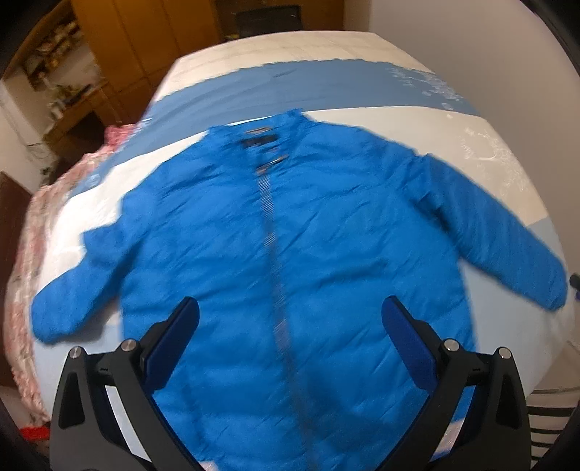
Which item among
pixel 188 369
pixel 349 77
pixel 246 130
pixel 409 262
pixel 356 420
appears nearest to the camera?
pixel 356 420

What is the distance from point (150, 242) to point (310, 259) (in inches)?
8.06

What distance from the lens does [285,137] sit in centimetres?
32.4

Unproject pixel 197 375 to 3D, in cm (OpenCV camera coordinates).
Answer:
(-9.2, 13.6, 17.9)

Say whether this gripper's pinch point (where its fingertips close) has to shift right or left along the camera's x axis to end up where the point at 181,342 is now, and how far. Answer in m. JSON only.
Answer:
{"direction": "left", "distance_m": 0.050}

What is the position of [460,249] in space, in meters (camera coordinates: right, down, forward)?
(0.218, 0.013, 0.224)

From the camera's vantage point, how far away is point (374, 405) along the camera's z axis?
0.518ft

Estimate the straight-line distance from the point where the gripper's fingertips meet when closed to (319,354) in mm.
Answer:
92

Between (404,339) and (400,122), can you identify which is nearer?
(404,339)

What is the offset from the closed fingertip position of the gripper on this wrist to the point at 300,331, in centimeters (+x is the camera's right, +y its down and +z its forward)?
(1.0, 5.0, 6.3)

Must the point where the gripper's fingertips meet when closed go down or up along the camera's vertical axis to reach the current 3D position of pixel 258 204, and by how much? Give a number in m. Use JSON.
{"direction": "up", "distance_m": 0.077}

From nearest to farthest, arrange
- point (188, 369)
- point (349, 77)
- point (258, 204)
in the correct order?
point (188, 369), point (258, 204), point (349, 77)

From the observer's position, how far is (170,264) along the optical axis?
0.778 feet

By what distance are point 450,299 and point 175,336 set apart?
10.08 inches

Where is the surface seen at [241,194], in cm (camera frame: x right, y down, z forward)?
(-6.1, -5.8, 27.8)

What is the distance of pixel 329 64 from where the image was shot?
19.03 inches

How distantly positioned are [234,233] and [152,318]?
0.140 metres

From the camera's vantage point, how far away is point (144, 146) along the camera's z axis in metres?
0.384

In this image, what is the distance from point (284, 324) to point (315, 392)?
0.073 metres

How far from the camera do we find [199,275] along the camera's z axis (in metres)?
0.229

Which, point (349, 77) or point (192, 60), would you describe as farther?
point (192, 60)

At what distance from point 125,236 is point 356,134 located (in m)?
0.377

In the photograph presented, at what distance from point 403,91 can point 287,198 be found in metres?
0.449

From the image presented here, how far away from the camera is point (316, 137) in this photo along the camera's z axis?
31.7 centimetres

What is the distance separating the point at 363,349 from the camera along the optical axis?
183mm

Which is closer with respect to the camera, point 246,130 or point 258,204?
point 258,204

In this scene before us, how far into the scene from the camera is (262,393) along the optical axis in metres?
0.171
